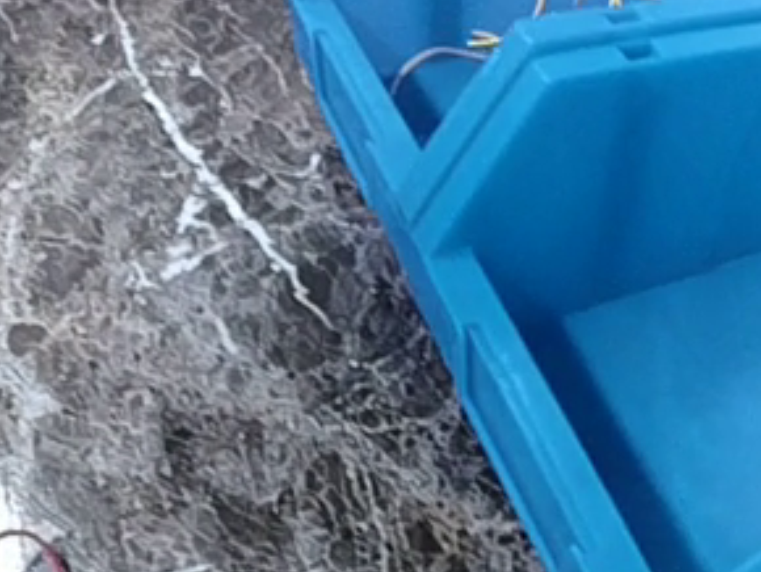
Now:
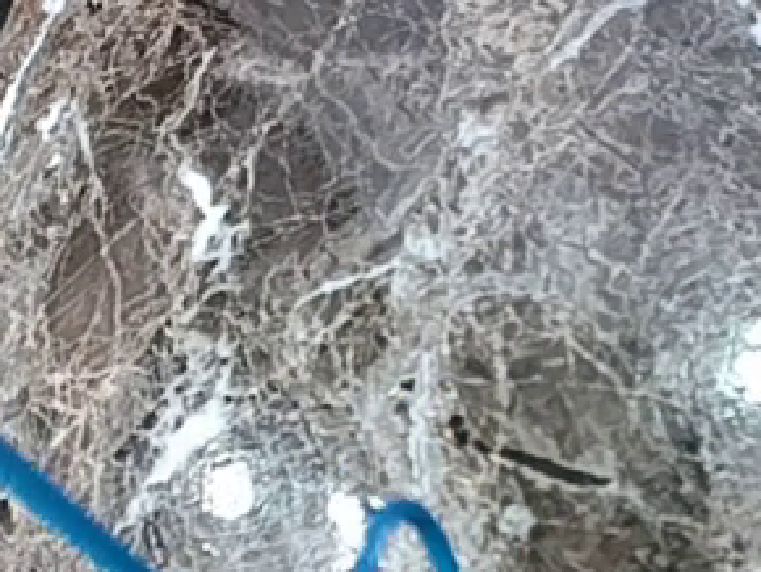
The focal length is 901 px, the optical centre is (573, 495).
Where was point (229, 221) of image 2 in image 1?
out of view
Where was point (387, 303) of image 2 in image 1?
[0, 204]
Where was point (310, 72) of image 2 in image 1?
out of view
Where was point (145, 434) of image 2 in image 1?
out of view
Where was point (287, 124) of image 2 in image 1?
out of view
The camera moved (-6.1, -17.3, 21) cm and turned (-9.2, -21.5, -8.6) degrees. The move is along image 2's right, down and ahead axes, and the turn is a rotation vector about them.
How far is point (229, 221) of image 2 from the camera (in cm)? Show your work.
Same point in image 1: out of view, so can't triangulate
Depth by eye ~ 15.7 cm
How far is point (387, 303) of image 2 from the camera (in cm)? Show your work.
Same point in image 1: (0, 204)
Lens distortion: too large to triangulate
Depth by eye ~ 14.4 cm
